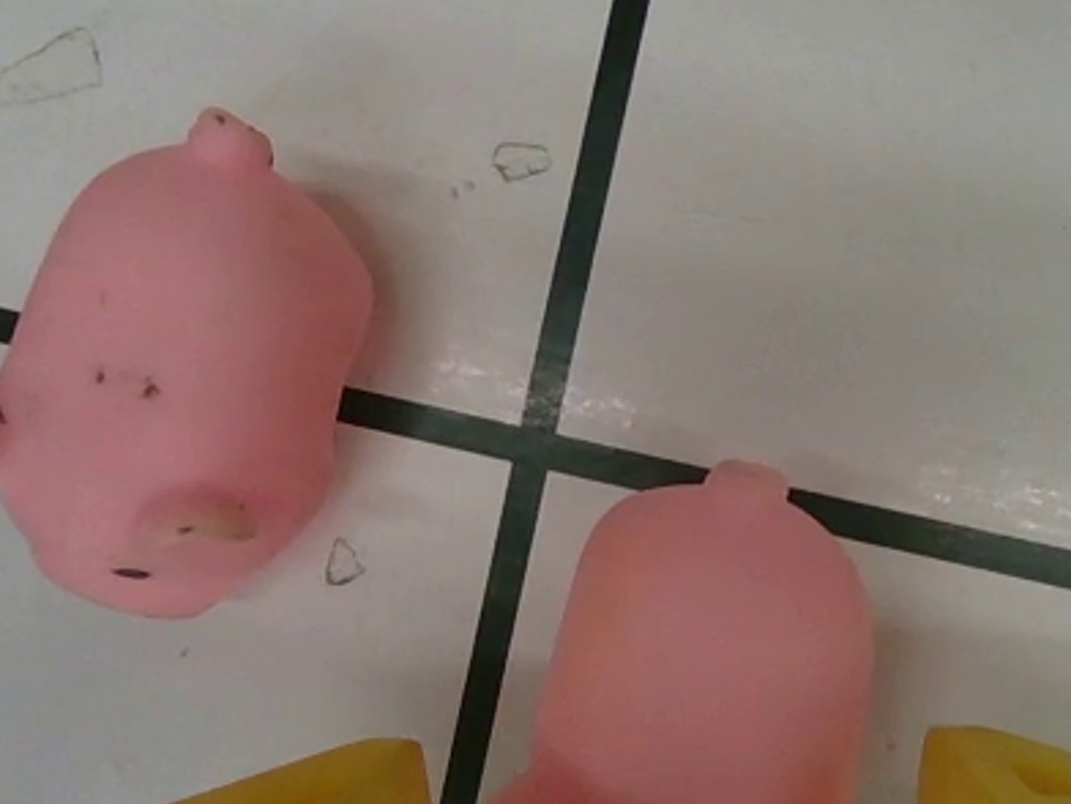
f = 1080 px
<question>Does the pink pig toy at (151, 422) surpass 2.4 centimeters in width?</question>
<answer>yes</answer>
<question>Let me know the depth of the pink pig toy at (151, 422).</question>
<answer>9.6 centimeters</answer>
